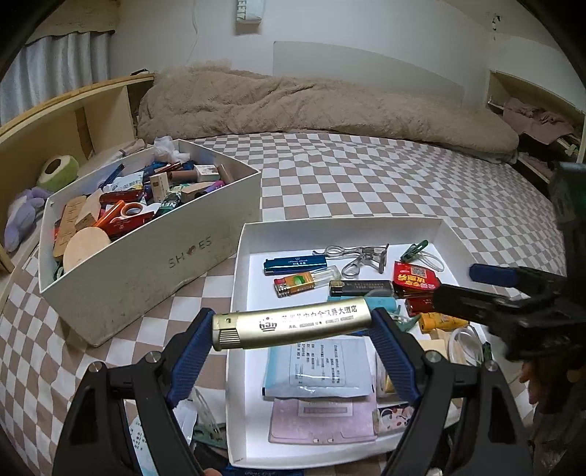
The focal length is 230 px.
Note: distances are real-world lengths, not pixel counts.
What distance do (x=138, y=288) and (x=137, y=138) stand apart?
77.5 cm

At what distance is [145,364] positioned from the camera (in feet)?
0.209

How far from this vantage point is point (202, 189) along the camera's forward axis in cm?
27.1

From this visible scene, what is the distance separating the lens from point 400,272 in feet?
0.886

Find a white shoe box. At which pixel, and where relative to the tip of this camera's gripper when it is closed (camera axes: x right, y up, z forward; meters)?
(146, 264), offset (-0.155, 0.020, 0.075)

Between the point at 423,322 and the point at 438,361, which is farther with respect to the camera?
the point at 423,322

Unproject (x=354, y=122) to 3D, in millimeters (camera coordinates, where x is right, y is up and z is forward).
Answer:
(239, 481, 720)

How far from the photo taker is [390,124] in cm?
71.1

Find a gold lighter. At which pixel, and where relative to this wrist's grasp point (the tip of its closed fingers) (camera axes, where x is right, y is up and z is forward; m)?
(293, 323), offset (0.001, 0.000, -0.027)

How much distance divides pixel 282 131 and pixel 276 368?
785 millimetres

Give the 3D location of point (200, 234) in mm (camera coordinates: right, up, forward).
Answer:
(-108, 20, 253)

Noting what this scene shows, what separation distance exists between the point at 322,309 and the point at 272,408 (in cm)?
12.5

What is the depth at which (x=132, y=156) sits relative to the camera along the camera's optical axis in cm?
32.1

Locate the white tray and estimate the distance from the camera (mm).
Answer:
[340,221], 299 mm

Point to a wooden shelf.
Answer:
(73, 121)

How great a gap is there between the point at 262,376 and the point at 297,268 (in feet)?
0.463

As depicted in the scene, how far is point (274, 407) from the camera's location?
16.2 cm

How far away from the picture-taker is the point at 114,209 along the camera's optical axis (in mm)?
227

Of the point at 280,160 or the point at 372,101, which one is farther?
the point at 372,101

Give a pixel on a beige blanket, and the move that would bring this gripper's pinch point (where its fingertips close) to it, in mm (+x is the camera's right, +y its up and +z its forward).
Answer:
(311, 102), offset (80, 598, 589)

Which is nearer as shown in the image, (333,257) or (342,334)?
(342,334)

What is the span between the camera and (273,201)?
416 millimetres
